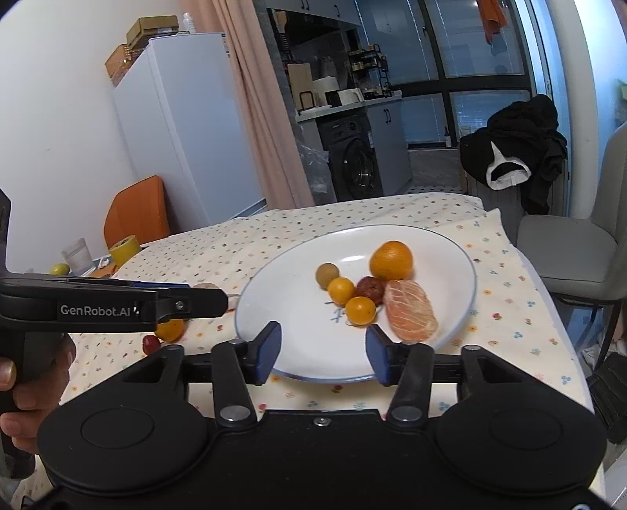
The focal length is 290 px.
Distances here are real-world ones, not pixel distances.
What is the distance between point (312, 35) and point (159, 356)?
2487 millimetres

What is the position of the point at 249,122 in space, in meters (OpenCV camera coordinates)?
(-0.319, -0.602, 1.165)

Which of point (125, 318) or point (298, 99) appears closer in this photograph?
point (125, 318)

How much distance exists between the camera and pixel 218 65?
3.308 feet

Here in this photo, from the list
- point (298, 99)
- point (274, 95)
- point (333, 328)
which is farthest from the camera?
point (298, 99)

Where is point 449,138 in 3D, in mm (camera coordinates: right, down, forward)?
(1144, -1094, 2301)

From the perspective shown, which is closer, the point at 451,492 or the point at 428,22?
the point at 451,492

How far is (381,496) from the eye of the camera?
3.5cm

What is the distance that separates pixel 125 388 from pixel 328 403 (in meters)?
0.15

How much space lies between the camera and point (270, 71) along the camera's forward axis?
114.0 cm

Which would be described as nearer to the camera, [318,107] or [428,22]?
[318,107]

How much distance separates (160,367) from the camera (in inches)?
3.01

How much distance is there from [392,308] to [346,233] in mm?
132

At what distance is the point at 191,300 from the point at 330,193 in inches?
62.23

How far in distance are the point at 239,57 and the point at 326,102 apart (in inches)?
38.78

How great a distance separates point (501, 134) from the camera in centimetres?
84.9

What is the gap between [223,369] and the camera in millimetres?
76

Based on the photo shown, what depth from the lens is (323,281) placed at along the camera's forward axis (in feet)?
0.95

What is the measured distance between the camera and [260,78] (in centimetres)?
112.9

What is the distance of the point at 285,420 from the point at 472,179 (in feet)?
3.87

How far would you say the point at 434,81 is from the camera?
2120 millimetres

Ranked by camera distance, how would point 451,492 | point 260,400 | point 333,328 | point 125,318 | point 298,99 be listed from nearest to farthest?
point 451,492
point 125,318
point 260,400
point 333,328
point 298,99

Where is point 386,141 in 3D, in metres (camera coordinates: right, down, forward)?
(0.517, -0.953, 2.197)
